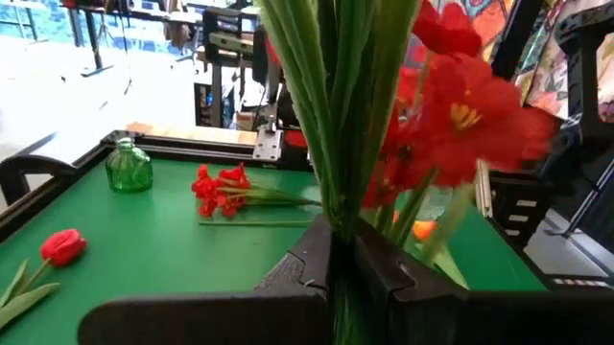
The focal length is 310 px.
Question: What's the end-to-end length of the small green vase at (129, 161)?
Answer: around 3.4 in

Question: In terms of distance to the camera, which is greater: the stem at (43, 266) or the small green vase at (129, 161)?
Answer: the small green vase

